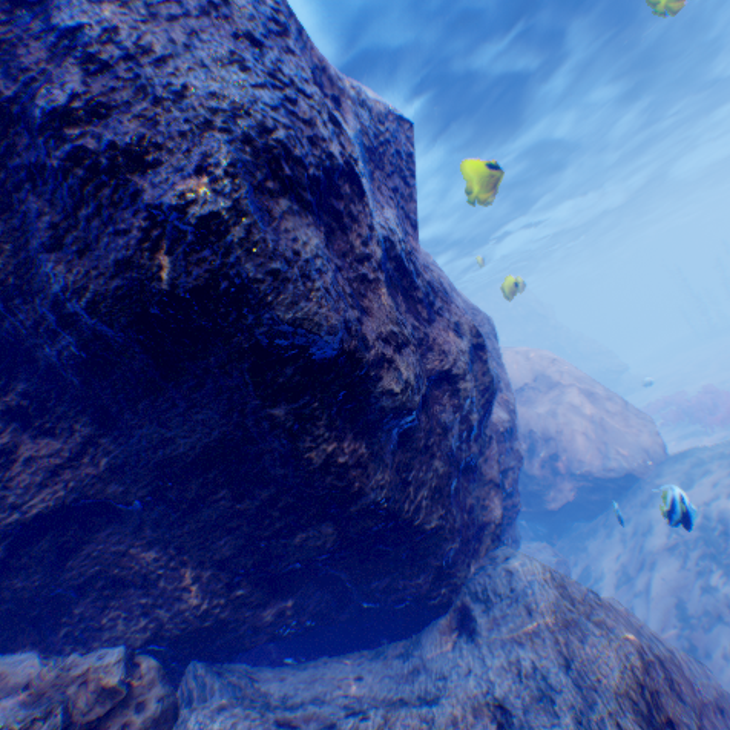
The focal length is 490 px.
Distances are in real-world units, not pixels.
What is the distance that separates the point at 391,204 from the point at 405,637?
4.56 m

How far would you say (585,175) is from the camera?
951 inches

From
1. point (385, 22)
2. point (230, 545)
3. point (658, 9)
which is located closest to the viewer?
point (230, 545)

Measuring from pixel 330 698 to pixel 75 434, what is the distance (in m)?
2.94

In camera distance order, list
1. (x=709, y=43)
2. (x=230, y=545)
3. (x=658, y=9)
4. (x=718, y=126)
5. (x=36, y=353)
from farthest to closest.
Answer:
(x=718, y=126) → (x=709, y=43) → (x=658, y=9) → (x=230, y=545) → (x=36, y=353)

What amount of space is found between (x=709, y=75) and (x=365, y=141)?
22470 mm

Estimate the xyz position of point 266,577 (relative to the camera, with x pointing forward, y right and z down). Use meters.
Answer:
(4.40, -0.84, 1.84)

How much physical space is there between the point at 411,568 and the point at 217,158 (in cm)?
393

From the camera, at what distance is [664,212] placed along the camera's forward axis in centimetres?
4568

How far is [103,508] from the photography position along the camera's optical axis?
3.90 metres

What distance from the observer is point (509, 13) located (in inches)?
423

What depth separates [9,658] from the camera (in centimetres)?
363

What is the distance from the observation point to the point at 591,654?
3803 millimetres

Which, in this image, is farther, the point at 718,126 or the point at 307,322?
the point at 718,126

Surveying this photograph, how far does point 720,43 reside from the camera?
16530mm

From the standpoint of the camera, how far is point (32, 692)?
11.1ft

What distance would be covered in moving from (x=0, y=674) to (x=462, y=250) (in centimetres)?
2666

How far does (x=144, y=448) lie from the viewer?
363cm

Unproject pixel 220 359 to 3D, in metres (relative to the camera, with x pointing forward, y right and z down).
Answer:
(3.12, -0.88, -0.04)

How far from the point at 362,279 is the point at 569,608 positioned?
3434 mm

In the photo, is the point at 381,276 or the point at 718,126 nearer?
the point at 381,276

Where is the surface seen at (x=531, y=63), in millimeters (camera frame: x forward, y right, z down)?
(12954, 4603, -8287)

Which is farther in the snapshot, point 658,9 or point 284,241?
point 658,9
